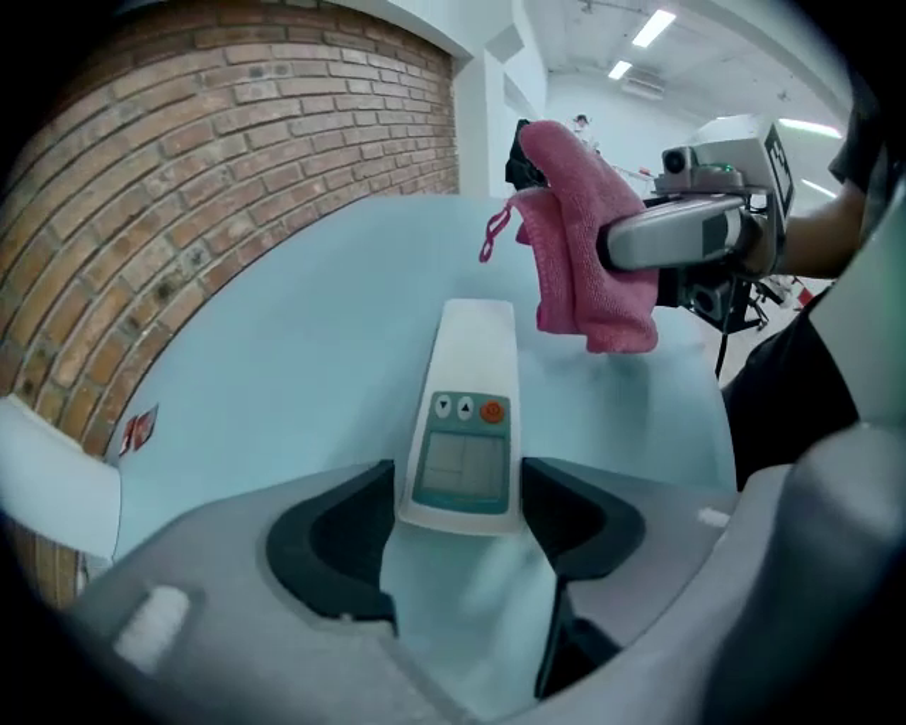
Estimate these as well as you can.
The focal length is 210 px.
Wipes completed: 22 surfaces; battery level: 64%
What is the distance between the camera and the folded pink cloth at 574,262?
approx. 9.2 cm

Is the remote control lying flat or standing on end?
The remote control is lying flat with its buttons facing up.

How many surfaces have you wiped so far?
22 surfaces

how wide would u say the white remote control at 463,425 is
approx. 5.6 cm

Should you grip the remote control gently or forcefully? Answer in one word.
Gently

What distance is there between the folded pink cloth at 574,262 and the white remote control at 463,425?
approx. 10.2 cm

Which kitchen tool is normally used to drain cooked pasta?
A colander

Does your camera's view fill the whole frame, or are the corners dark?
The corners are dark

